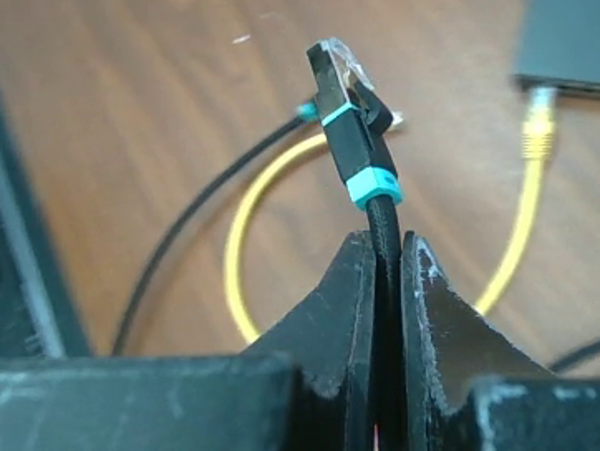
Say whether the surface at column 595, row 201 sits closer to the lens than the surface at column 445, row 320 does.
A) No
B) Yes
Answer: A) No
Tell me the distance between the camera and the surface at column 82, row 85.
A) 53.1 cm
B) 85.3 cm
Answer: A) 53.1 cm
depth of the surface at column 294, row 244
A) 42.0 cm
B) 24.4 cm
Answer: A) 42.0 cm
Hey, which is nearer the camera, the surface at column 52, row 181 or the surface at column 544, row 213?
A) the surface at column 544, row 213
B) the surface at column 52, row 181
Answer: A) the surface at column 544, row 213
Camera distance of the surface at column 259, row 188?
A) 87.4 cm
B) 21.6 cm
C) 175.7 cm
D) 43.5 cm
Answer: D) 43.5 cm
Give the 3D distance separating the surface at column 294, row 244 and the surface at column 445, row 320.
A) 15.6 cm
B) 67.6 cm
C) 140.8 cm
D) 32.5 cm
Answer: D) 32.5 cm
